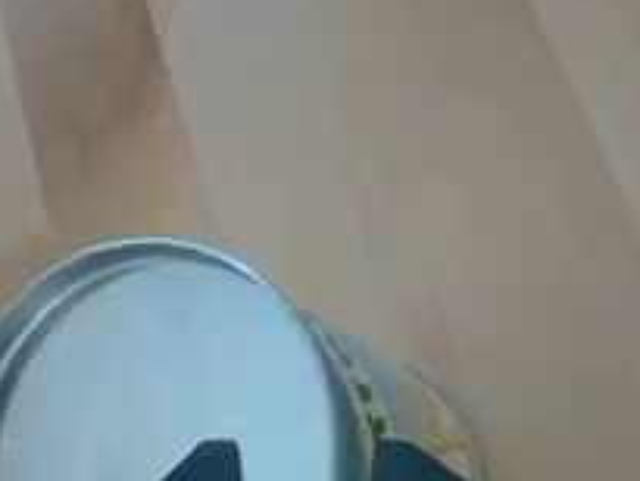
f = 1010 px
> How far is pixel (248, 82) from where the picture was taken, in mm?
278 millimetres or so.
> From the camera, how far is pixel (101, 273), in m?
Roughly 0.163 metres from the viewpoint.
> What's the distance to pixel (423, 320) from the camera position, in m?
Maybe 0.242 metres.
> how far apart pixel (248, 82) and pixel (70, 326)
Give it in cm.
They're about 12.9 centimetres apart.
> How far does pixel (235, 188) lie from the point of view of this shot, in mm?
Depth: 270 millimetres.
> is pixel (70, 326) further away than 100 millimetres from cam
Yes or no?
yes
